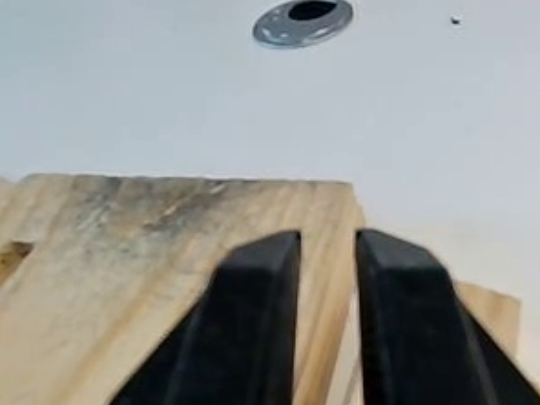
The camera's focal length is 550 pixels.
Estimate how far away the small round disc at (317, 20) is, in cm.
32.0
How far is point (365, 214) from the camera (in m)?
0.197
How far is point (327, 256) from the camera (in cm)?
15.5
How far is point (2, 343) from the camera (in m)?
0.155
